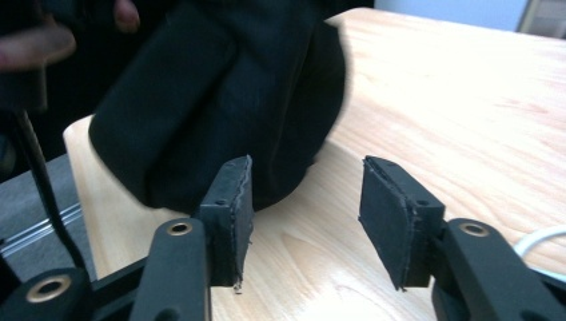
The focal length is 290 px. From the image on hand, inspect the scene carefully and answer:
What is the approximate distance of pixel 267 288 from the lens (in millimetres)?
192

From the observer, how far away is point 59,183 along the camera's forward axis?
1458 mm

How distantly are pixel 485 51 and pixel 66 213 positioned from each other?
5.155 ft

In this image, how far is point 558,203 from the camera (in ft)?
0.675

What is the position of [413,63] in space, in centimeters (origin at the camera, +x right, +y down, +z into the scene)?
(18.1, -13.4, 39.7)

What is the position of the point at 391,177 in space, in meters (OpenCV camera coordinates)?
(0.034, 0.005, 0.088)

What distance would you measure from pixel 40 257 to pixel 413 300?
148.5 centimetres

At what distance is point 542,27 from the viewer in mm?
1110

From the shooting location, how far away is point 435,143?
10.68 inches

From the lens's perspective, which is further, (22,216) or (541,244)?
(22,216)

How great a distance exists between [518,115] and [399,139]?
0.397ft

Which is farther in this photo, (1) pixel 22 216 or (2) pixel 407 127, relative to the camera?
(1) pixel 22 216

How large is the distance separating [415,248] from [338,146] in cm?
21.9

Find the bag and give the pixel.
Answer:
(220, 100)

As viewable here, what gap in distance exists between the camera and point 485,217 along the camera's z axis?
0.207 metres

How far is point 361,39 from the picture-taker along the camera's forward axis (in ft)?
1.591

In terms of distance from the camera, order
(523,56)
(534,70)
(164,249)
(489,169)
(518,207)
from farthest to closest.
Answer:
(523,56), (534,70), (489,169), (518,207), (164,249)

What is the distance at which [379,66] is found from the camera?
0.405 m
